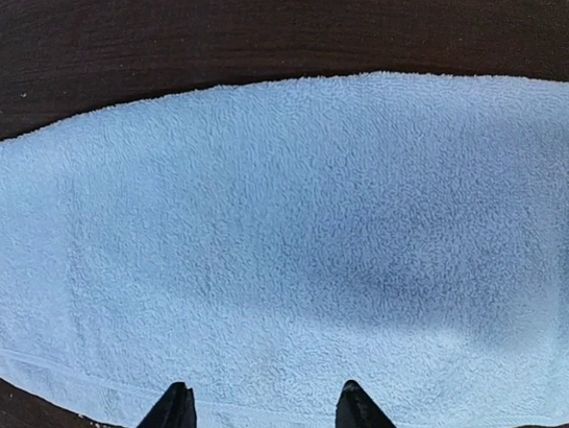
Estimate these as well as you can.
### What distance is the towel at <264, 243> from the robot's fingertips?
7.2cm

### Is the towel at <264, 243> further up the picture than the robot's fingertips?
yes

